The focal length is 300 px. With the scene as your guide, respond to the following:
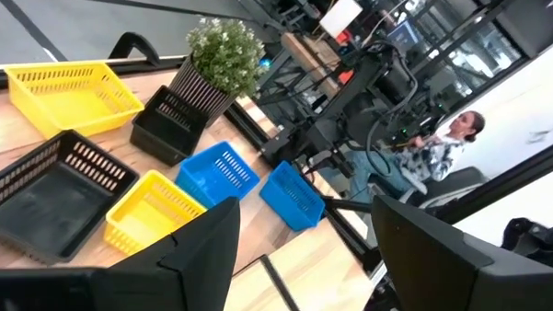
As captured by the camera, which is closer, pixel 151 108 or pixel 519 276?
pixel 519 276

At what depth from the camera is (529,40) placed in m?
4.41

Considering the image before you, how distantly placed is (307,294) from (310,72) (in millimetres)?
1657

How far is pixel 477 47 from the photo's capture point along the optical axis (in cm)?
457.1

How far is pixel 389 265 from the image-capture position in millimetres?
92

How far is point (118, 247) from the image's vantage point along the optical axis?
39.1 centimetres

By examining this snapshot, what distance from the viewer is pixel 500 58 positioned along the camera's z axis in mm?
4520

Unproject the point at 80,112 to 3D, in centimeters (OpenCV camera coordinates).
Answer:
(-32.3, -7.0, 48.8)

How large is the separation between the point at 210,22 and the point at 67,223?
433mm

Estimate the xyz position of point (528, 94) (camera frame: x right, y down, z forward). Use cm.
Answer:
(351.4, -85.3, 409.7)

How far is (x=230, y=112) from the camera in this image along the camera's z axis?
803 millimetres

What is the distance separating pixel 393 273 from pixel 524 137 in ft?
16.29

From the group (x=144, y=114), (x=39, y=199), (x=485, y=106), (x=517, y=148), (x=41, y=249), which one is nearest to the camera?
(x=41, y=249)

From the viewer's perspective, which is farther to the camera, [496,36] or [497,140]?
[496,36]

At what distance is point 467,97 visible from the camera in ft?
15.25

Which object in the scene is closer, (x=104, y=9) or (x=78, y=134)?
(x=78, y=134)

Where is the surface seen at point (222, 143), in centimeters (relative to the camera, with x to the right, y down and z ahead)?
(-11.0, -2.5, 60.8)

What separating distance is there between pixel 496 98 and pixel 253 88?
4.99 metres

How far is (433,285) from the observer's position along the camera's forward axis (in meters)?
0.07

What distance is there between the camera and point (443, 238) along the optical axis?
7.0 centimetres

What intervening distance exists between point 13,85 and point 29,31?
1669 mm

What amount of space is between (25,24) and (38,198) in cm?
182.1

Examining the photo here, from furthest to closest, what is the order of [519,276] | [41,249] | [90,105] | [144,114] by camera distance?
[144,114] > [90,105] > [41,249] > [519,276]
